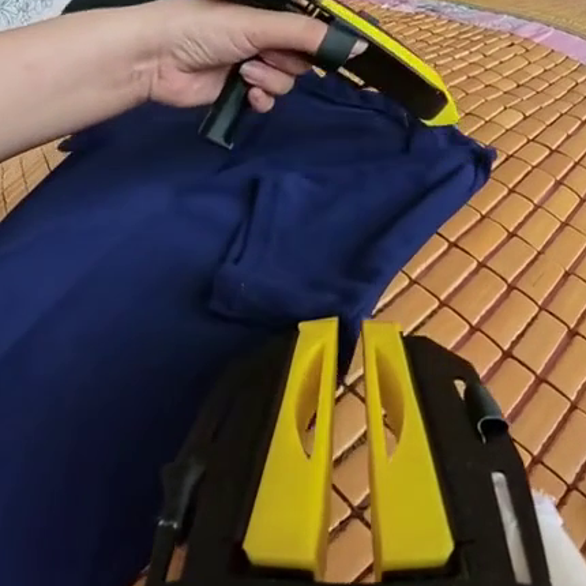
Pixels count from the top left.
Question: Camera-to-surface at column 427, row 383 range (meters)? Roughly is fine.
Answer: Roughly 0.09 m

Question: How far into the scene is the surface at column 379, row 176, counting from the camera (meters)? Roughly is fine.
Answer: Roughly 0.29 m

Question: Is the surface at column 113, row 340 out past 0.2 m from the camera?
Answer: Yes

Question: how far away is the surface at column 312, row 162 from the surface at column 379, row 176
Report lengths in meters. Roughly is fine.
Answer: Roughly 0.06 m

